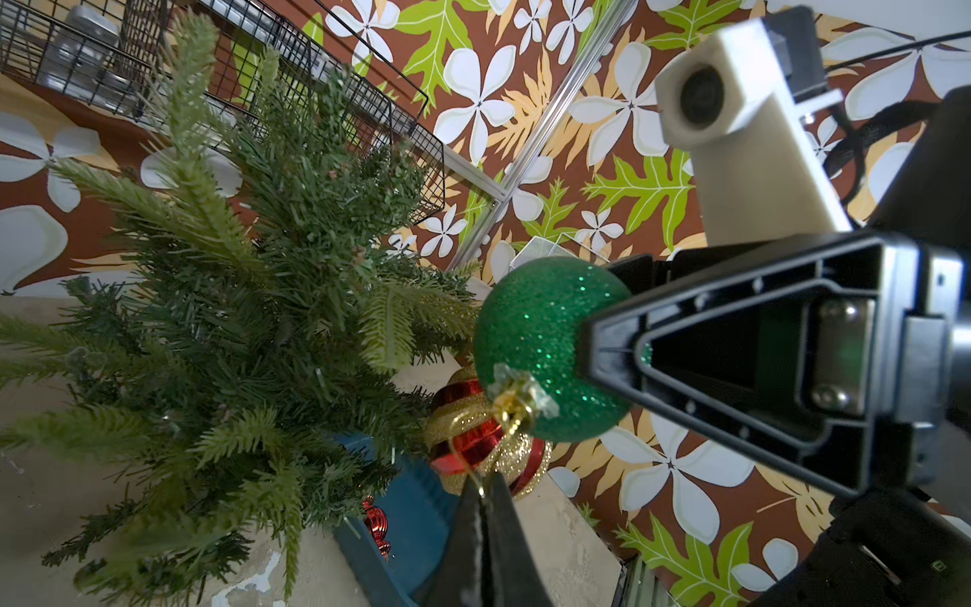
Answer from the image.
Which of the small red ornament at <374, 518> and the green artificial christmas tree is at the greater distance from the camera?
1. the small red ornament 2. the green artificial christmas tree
1
